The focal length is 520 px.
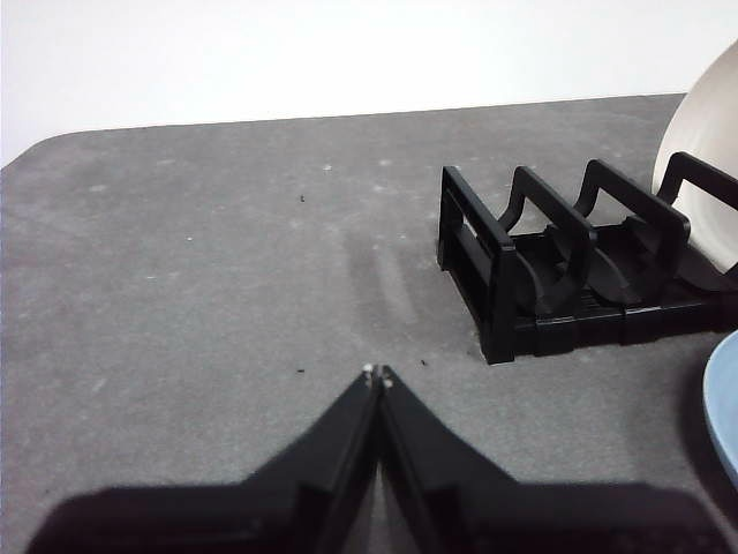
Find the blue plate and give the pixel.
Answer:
(725, 404)

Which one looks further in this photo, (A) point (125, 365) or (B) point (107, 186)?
(B) point (107, 186)

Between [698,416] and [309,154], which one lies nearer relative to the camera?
[698,416]

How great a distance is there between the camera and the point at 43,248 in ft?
1.43

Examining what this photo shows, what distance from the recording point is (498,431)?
0.27m

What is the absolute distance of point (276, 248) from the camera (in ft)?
1.40

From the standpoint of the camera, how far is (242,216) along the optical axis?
18.82 inches

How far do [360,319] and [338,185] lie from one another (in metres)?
0.22

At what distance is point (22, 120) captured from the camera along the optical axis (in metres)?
0.70

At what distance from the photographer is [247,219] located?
0.47 m

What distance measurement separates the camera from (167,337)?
334 mm

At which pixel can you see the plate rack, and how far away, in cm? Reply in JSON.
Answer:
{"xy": [542, 278], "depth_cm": 34.1}

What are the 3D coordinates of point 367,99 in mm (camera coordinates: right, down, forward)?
(-15, -253, 745)

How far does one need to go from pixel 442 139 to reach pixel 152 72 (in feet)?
1.28

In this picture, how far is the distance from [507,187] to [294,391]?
1.079ft

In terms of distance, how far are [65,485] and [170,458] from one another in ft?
0.15

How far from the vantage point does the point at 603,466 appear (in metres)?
0.25

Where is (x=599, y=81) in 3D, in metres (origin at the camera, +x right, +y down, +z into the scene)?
(0.326, -0.289, 0.775)

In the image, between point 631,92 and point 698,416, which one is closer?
point 698,416
